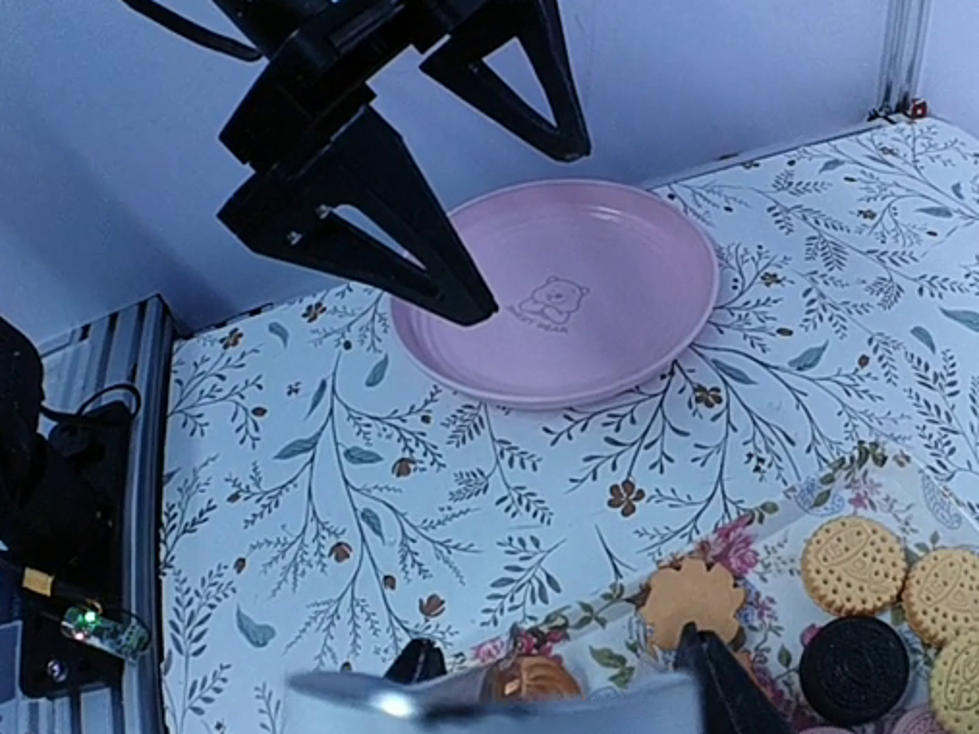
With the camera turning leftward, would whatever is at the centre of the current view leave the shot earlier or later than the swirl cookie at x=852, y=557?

later

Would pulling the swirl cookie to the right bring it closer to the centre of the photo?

no

